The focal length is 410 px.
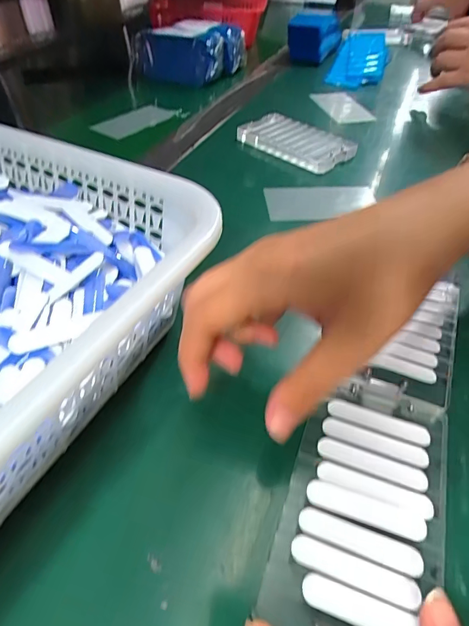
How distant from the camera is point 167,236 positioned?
254 mm

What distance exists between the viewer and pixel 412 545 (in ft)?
0.57

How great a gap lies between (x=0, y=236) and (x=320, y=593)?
0.799 feet

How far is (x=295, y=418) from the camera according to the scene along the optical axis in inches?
7.33

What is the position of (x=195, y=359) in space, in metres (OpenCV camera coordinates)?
(-0.018, 0.022, 0.190)

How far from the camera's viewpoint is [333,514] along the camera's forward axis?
182 mm

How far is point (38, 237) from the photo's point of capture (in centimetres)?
24.6

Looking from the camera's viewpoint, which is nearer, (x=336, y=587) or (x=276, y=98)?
(x=336, y=587)

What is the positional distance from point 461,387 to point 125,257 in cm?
21.6

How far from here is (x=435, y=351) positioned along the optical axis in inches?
9.78

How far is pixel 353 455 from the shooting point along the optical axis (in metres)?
0.20

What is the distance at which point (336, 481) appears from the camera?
0.629ft

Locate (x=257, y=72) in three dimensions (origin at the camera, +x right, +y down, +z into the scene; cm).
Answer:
(3.4, -36.2, 61.8)

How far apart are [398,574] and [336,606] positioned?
2.9cm

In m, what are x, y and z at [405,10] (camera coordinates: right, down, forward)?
(0.372, -0.660, 0.894)

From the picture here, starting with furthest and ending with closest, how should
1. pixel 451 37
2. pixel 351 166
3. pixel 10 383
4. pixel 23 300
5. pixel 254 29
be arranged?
1. pixel 254 29
2. pixel 451 37
3. pixel 351 166
4. pixel 23 300
5. pixel 10 383

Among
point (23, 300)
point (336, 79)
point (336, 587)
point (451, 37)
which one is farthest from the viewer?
point (336, 79)

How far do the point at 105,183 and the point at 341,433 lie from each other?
20.5 cm

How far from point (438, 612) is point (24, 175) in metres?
0.33

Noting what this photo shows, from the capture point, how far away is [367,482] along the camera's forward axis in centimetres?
19.1

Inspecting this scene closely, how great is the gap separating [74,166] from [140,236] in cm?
6.3

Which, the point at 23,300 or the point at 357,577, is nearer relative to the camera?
the point at 357,577

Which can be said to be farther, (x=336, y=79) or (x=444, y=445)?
(x=336, y=79)
